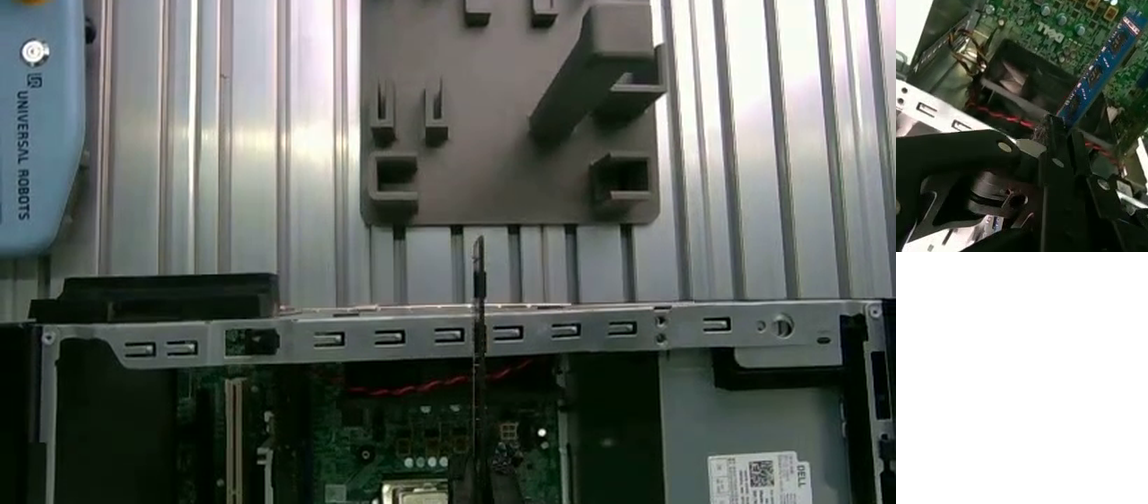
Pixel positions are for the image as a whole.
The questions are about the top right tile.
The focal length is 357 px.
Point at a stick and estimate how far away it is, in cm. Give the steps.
Location: (1107, 60)
Endpoints: (1064, 121), (1140, 13)
Span in the image = sqrt((1140 - 1064)^2 + (121 - 13)^2) = 132 px
Real span: about 5.5 cm
Distance from the camera = focal length * real span / span in the image = 357 * 5.5 / 132 = 14.9 cm
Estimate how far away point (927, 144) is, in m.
0.099
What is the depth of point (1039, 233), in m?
0.085
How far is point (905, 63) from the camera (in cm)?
20.2
